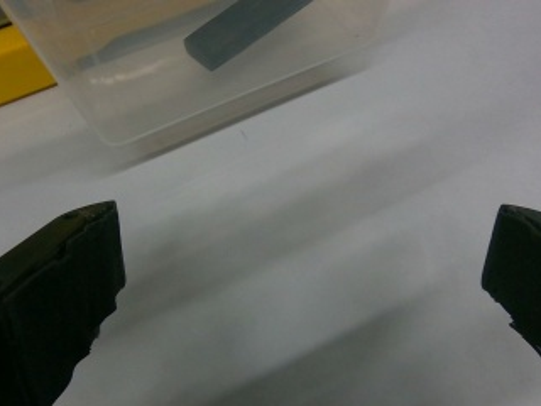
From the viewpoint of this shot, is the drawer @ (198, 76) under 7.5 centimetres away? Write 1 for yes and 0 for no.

0

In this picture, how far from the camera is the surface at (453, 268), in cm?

12.9 centimetres from the camera.

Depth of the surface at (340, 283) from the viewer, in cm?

12.7 centimetres.

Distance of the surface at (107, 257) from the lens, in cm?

The surface at (107, 257) sits about 8.1 centimetres away.

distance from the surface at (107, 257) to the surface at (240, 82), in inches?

Somewhere around 4.5 inches.

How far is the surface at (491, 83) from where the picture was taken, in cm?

I'd estimate 16.6 centimetres.

